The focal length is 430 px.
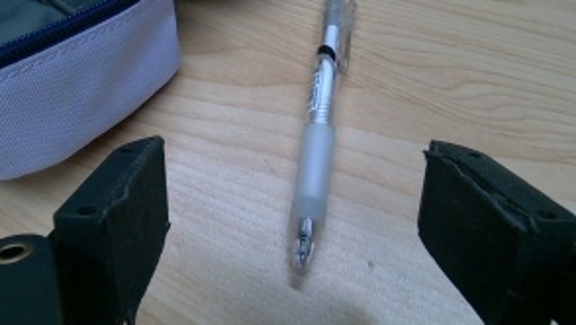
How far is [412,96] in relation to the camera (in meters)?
0.180

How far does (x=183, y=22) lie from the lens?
0.659 ft

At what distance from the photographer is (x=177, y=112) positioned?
169mm

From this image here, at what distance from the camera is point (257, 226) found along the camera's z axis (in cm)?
14.3

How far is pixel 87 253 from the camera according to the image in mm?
65

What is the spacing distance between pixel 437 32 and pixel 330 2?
0.053m

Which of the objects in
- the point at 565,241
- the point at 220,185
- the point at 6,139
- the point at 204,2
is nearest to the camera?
the point at 565,241

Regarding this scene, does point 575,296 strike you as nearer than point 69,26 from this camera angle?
Yes

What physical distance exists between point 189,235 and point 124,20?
0.248 ft

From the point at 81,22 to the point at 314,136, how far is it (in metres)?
0.085

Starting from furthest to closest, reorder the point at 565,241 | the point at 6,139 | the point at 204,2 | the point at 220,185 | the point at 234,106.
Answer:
the point at 204,2 → the point at 234,106 → the point at 220,185 → the point at 6,139 → the point at 565,241

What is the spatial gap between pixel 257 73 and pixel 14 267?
13.8 centimetres

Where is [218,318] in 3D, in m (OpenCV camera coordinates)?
(-0.021, 0.046, 0.126)

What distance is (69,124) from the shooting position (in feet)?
0.432

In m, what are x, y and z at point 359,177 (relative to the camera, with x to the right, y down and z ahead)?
(0.025, 0.005, 0.156)

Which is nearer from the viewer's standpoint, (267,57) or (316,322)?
(316,322)

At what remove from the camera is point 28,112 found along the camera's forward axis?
120 millimetres

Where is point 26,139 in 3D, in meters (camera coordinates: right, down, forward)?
(-0.079, -0.007, 0.123)

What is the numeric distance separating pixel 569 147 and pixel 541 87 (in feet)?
0.105

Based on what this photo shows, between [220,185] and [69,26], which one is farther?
[220,185]

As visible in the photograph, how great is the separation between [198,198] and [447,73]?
0.393 ft

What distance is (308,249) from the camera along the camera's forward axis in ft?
0.437

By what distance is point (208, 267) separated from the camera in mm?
135
